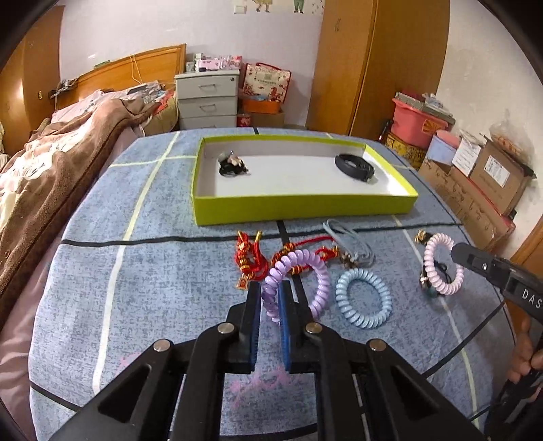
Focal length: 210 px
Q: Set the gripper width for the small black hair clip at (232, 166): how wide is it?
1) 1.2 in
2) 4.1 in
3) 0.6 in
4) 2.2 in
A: 1
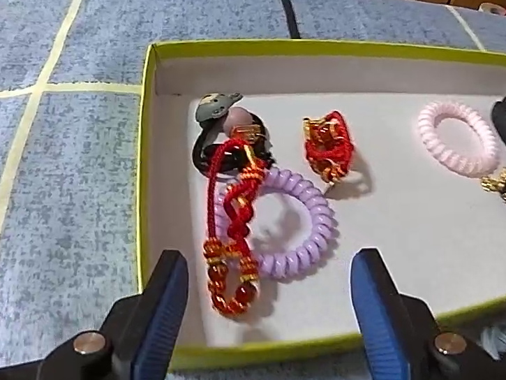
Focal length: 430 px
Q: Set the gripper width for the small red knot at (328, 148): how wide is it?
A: 0.9 in
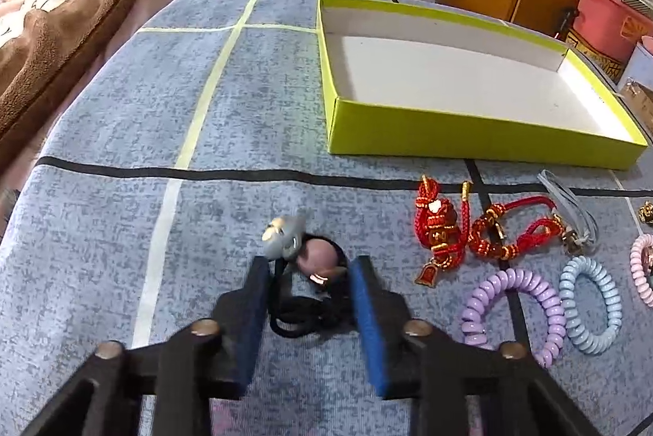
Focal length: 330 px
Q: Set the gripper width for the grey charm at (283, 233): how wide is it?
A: 0.6 in
